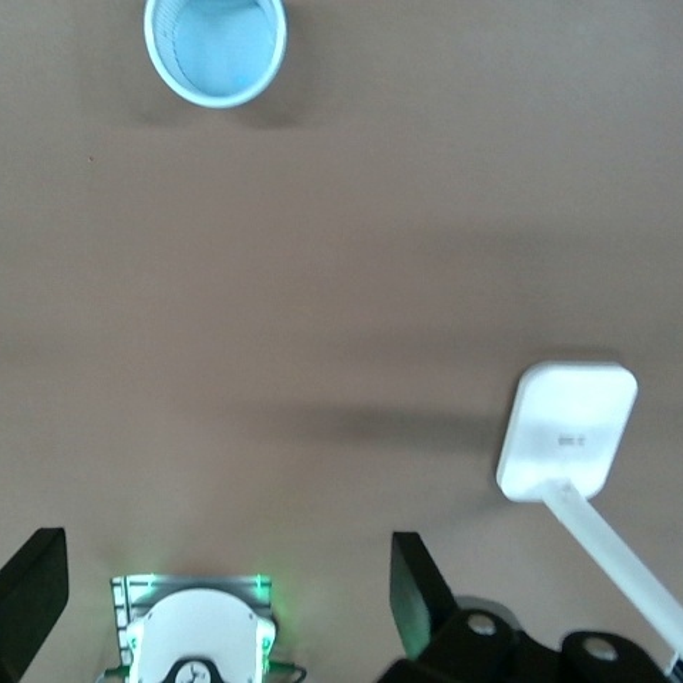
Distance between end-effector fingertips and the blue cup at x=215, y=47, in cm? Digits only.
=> 40.1
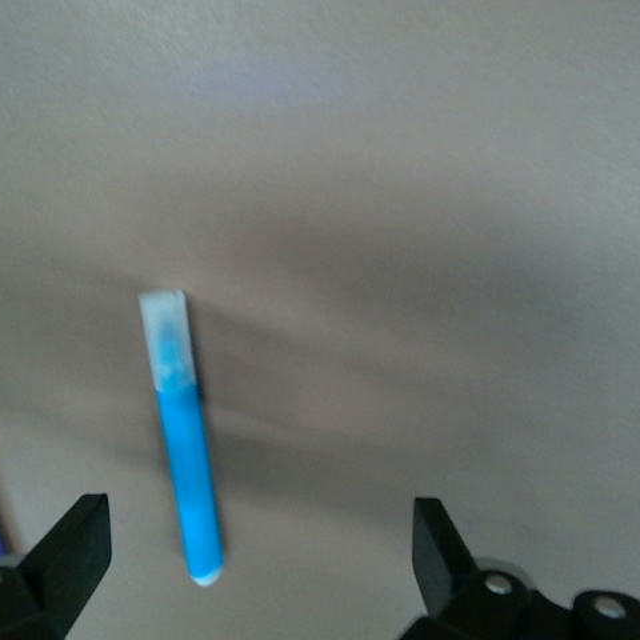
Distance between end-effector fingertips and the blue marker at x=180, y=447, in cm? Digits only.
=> 5.2
